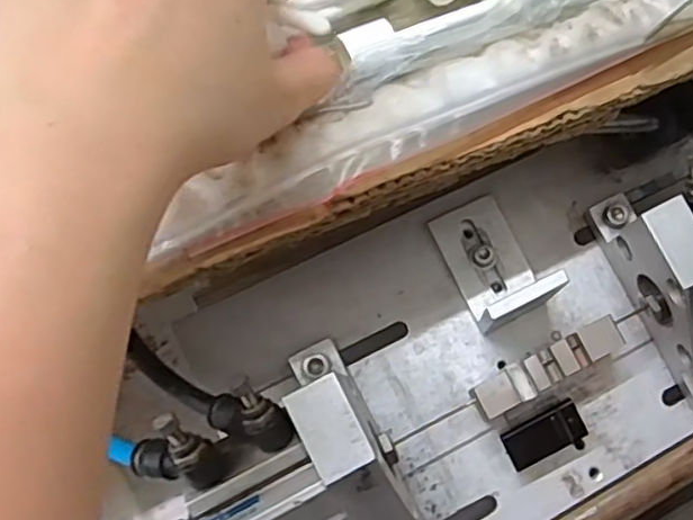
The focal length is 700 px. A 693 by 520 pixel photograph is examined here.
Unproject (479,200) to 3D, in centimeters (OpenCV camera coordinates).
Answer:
(6.7, -2.9, 34.0)

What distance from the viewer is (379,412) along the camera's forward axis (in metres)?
0.329

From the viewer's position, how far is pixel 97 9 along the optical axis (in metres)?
0.213

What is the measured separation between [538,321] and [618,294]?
1.67 inches

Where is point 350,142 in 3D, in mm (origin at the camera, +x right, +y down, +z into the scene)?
(4, -42, 256)

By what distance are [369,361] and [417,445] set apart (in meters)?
0.045

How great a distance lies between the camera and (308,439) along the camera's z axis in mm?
265

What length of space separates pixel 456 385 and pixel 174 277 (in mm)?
136

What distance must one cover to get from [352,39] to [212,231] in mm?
88

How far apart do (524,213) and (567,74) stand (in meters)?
0.098

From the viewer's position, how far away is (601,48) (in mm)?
252

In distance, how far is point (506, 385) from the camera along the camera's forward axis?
0.292m

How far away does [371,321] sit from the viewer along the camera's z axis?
1.110ft

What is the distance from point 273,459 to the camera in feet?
0.905

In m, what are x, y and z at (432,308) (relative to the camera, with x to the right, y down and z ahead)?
(0.043, 0.024, 0.336)

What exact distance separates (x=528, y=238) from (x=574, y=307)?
41 millimetres

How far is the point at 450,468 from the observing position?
1.051 ft

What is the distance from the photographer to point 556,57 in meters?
0.253
